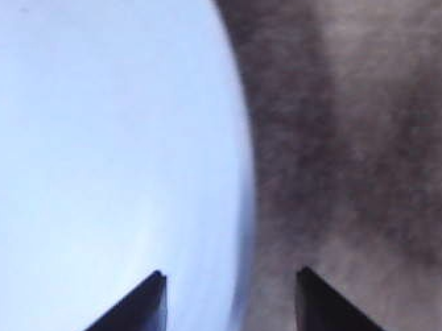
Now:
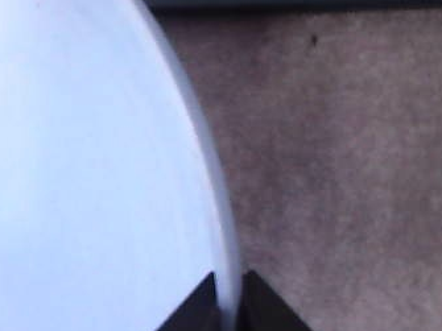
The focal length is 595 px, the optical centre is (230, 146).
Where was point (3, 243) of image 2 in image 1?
out of view
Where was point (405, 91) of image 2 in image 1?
out of view
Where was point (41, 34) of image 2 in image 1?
out of view
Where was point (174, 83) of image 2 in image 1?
moved
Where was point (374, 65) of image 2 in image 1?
out of view
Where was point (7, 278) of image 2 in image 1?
out of view
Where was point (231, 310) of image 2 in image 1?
on the gripper
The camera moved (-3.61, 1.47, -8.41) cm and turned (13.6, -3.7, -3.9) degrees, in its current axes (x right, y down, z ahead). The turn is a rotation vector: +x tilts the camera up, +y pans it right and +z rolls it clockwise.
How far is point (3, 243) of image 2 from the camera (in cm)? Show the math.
Same point in image 1: out of view, so can't triangulate
Estimated depth: about 18.0 cm
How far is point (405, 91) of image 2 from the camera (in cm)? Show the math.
Same point in image 1: out of view, so can't triangulate
Estimated depth: about 22.9 cm
